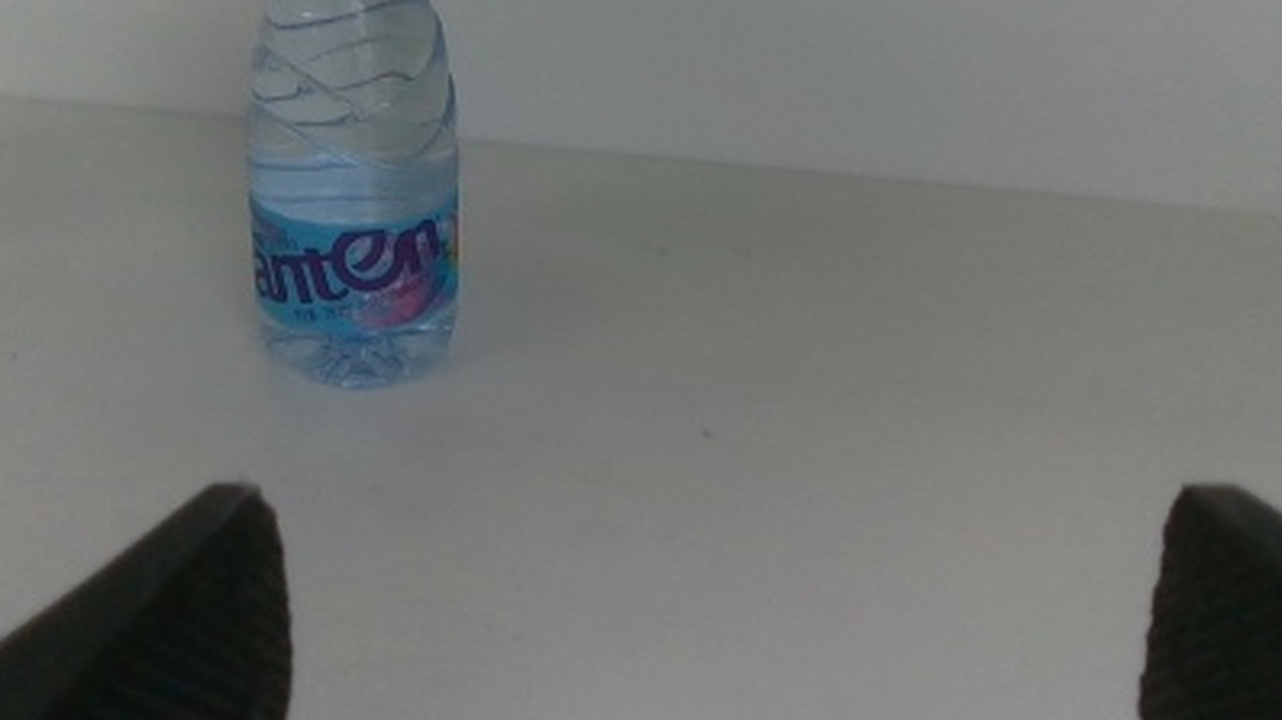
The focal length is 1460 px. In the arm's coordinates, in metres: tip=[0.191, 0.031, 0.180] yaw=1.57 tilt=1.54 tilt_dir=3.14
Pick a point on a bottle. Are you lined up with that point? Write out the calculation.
Bottle: pixel (353, 104)
Where the gripper would land if lowered straight down: below the image
Offset right in the image ≈ -0.095 m
Offset up in the image ≈ 0.322 m
Image right, in the arm's axes = (cos(yaw), sin(yaw)) = (cos(1.57), sin(1.57)) = (0.001, 1.000)
Image up, in the arm's axes = (-sin(yaw), cos(yaw)) = (-1.000, 0.001)
Move = offset right × image right + offset up × image up = -0.095 × (0.001, 1.000) + 0.322 × (-1.000, 0.001) = (-0.322, -0.095) m
Goal = tip + move = (0.191, 0.031) + (-0.322, -0.095) = (-0.131, -0.064) m
Distance to move = √((-0.322)² + (-0.095)²) = 0.336 m
Lined up (within 0.02 m)? 0.336 ≥ 0.02, so no
